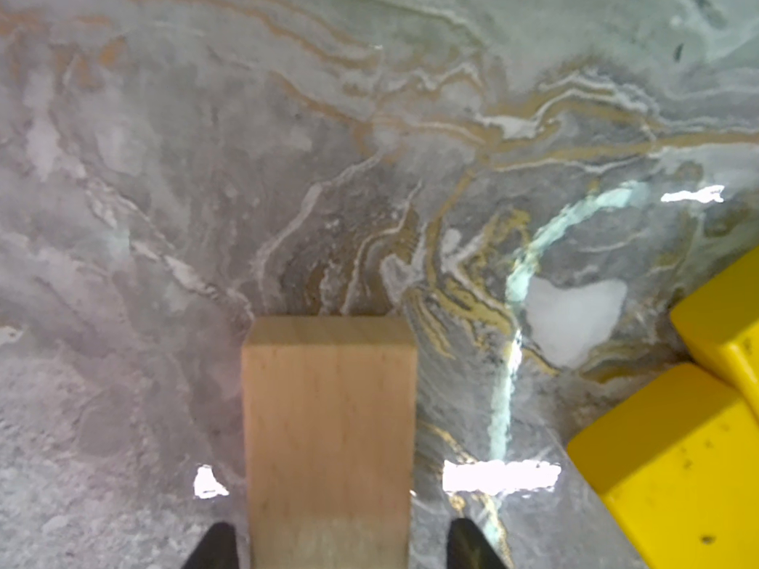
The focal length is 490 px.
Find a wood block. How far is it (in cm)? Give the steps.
Pixel: (327, 369)
Edge pixels: (248, 513), (410, 513)
Span in pixels = 410 - 248 = 162 px
Real span ≈ 2.9 cm
Distance = focal length · real span / span in pixels = 490 · 2.9 / 162 = 8.8 cm
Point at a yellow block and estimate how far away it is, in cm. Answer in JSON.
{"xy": [675, 456], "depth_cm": 8.7}
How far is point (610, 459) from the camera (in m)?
0.092
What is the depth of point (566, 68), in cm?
8.5
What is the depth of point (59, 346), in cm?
9.4
